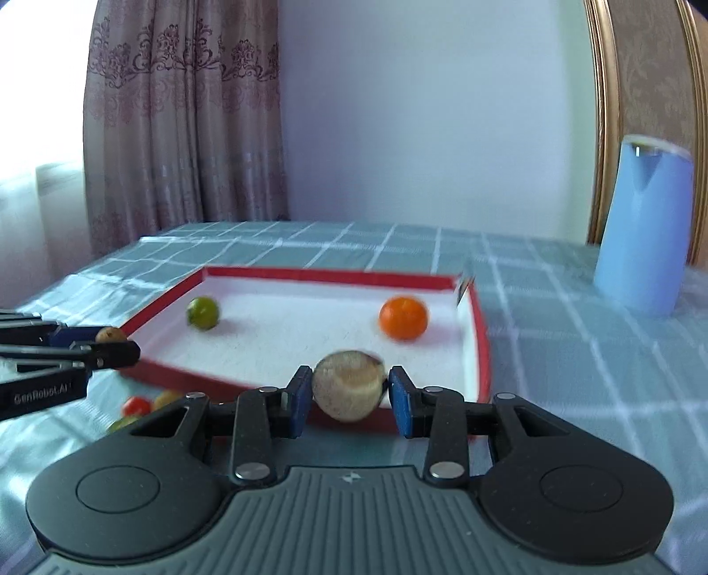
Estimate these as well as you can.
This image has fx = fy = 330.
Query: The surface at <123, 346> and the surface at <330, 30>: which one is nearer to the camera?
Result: The surface at <123, 346> is the nearer one.
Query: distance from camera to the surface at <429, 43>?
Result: I'd estimate 890 millimetres.
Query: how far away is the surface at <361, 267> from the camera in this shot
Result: That's 476 millimetres.
